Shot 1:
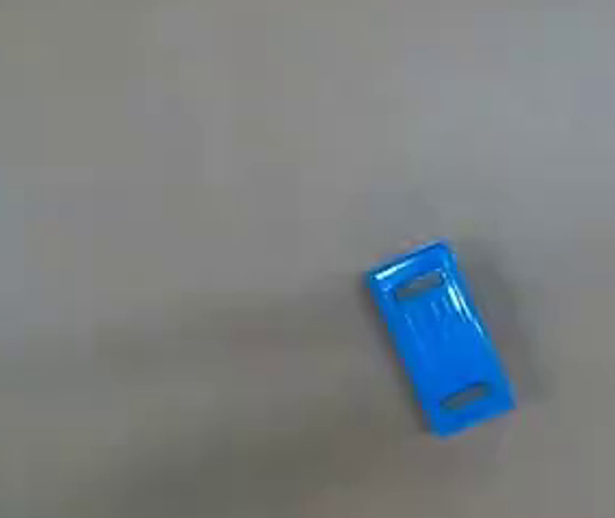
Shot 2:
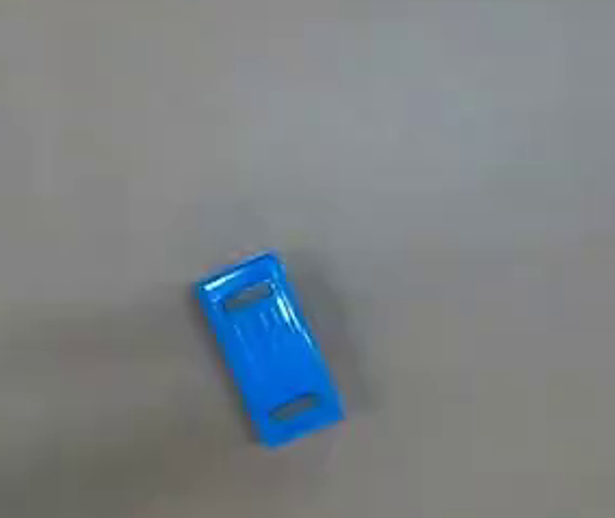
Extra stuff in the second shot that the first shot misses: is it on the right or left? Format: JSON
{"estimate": "right"}
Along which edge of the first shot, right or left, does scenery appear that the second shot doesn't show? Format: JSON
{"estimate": "left"}
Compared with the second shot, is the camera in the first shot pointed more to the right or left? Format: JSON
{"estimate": "left"}
